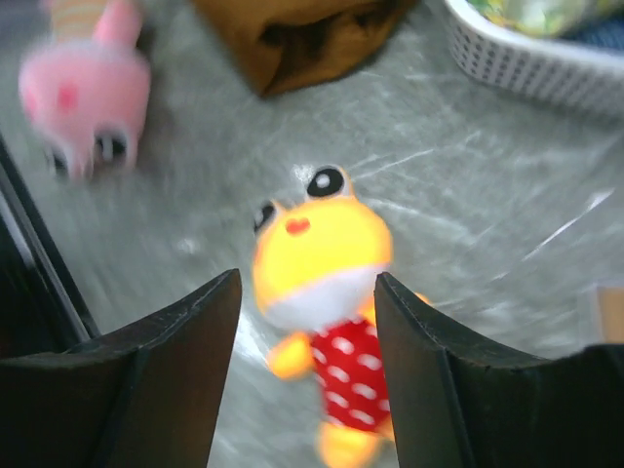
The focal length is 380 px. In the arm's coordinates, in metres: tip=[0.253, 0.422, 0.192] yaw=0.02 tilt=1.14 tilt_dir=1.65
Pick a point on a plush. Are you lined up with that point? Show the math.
Plush: pixel (83, 85)
Going straight down, the gripper lands at: (334, 300)
Gap right in the image ~ -0.198 m
Gap up in the image ~ 0.170 m
Image right, in the arm's axes = (cos(yaw), sin(yaw)) = (cos(0.02), sin(0.02)) = (1.000, 0.020)
Image up, in the arm's axes = (-sin(yaw), cos(yaw)) = (-0.020, 1.000)
Move = gap right * image right + gap up * image up = -0.198 * (1.000, 0.020) + 0.170 * (-0.020, 1.000) = (-0.201, 0.166) m
Target = tip + move = (0.253, 0.422) + (-0.201, 0.166) = (0.052, 0.588) m
Length of the move = sqrt((-0.201)**2 + 0.166**2) = 0.261 m
Lined up (within 0.02 m)? 0.261 >= 0.02, so no
